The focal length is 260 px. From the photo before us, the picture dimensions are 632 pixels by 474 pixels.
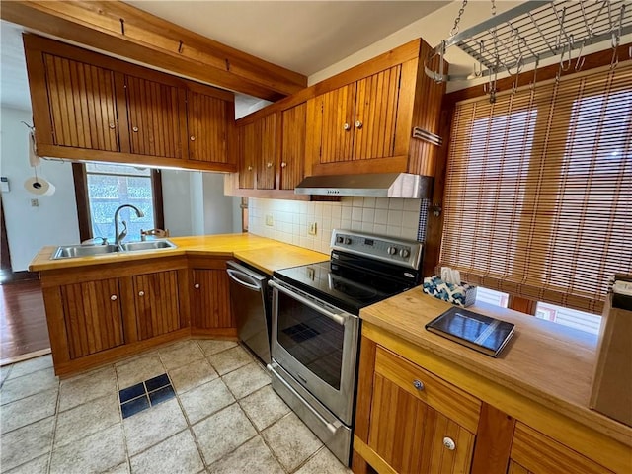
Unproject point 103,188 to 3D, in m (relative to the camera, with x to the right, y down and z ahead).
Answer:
(-3.48, -0.80, 4.23)

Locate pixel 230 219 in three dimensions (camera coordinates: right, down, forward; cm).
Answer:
(-167, -34, 505)

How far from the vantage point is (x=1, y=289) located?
352 cm

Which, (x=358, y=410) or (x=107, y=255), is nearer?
(x=358, y=410)

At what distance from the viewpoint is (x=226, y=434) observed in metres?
1.55

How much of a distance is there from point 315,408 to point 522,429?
1049 millimetres

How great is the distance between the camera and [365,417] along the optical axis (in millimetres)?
1273

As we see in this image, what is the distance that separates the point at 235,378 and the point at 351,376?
1153mm

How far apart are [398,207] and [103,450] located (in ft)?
7.29

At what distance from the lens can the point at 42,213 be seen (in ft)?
12.6

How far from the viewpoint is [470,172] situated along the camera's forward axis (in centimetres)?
141

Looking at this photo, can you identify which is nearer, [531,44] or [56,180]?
[531,44]

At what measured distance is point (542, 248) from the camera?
47.1 inches

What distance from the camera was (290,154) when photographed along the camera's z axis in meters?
2.07

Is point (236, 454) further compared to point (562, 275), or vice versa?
point (236, 454)

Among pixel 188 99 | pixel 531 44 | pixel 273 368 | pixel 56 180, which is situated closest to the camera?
pixel 531 44

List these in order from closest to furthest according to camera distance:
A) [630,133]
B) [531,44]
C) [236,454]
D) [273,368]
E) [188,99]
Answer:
[630,133] → [531,44] → [236,454] → [273,368] → [188,99]

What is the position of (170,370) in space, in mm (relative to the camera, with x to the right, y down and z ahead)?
(-1171, 1076, 2080)

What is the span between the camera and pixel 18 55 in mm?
2066

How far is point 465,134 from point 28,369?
3.53 m

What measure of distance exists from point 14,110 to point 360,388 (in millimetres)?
5477

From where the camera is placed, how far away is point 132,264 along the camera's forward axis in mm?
2113

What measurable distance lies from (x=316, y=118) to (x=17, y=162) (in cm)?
452
